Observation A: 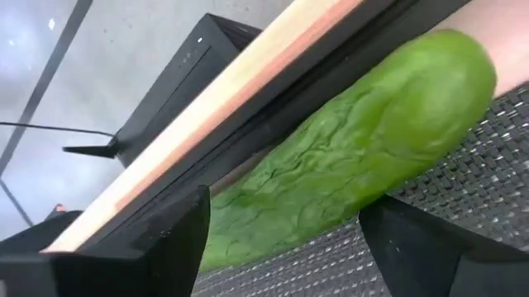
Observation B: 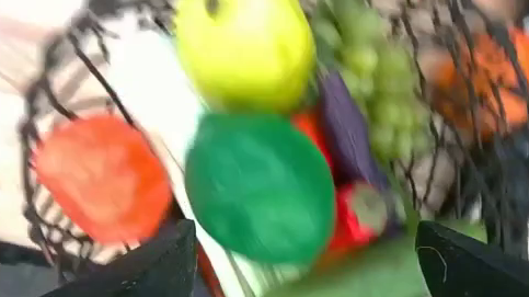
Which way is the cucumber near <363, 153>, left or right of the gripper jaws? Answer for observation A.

Right.

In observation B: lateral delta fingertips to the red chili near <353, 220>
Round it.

3 cm right.

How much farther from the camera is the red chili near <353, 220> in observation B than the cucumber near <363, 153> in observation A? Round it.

10 cm.

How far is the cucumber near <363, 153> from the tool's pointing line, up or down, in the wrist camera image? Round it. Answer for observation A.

2 cm up.

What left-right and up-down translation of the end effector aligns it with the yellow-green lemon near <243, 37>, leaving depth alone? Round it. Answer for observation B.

3 cm left / 6 cm up.

